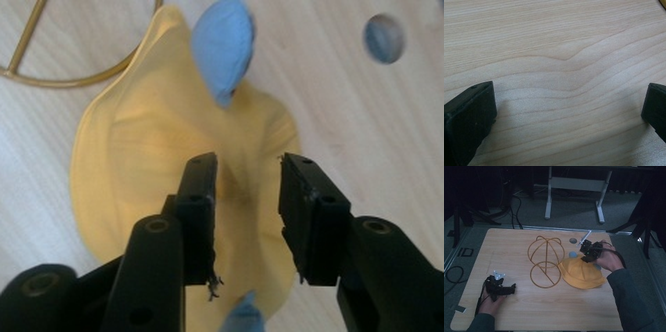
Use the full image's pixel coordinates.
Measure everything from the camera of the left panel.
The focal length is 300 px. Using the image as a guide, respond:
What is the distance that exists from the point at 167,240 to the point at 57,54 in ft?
0.71

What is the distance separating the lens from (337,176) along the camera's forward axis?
0.943 ft

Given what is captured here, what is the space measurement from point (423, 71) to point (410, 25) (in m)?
0.05

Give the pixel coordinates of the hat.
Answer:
(133, 159)

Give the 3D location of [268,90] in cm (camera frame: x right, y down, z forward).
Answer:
(4.1, -6.7, 26.9)

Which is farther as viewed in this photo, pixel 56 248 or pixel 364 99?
pixel 364 99

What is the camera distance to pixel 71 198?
0.22m

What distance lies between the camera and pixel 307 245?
0.256 feet

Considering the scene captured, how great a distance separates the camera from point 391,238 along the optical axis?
67 millimetres

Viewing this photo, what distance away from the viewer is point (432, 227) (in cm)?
31.8

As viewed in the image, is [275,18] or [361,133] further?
[361,133]

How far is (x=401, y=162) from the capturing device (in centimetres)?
30.7

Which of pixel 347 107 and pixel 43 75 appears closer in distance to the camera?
pixel 43 75

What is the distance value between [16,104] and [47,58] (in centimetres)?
4.1

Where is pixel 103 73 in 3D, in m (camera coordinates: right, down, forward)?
(-0.091, -0.071, 0.230)

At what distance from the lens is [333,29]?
11.25 inches

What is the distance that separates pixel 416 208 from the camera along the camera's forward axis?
0.31 metres

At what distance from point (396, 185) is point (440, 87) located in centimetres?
11.8
